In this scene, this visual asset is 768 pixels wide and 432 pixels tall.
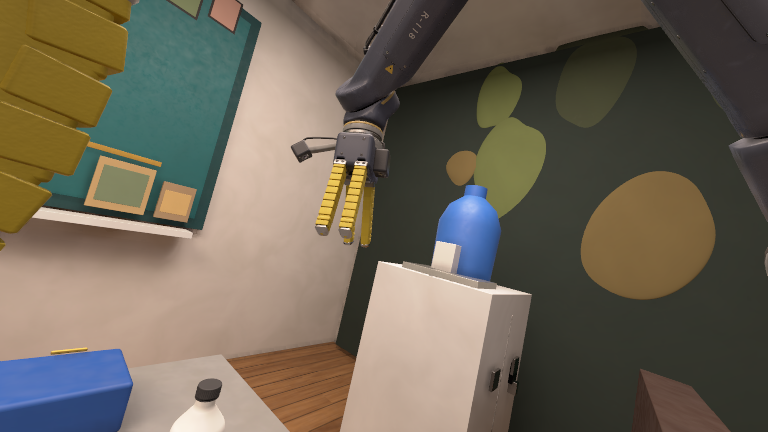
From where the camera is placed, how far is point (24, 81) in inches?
2.05

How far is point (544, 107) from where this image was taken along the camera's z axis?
215.4cm

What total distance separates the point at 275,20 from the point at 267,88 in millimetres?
548

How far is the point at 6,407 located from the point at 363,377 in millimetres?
1191

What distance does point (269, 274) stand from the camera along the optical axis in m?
2.48

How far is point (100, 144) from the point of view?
1.56 metres

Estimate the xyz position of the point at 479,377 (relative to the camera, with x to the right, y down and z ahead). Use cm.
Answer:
(36.9, 62.4, 108.6)

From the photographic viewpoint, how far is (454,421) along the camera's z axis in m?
1.08

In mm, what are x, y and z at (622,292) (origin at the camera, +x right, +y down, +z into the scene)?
(1400, 449, 1649)

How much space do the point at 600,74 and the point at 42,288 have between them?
142.90 inches

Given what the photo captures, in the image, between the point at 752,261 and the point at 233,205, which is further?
the point at 233,205

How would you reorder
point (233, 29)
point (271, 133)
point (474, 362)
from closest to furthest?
point (474, 362) → point (233, 29) → point (271, 133)

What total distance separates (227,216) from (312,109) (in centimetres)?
122.0

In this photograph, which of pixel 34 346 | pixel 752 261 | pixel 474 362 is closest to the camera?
pixel 474 362

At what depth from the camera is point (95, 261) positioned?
164.2cm

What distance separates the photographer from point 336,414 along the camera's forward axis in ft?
6.24

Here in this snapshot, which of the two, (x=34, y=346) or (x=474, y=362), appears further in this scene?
(x=34, y=346)

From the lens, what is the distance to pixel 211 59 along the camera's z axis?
1911 mm

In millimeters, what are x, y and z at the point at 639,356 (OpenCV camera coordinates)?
(1412, 777, 1553)

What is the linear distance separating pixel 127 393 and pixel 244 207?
74.71 inches

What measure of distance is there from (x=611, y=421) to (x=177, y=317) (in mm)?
2792

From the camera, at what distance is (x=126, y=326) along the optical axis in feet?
5.84

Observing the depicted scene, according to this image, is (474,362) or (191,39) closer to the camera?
(474,362)
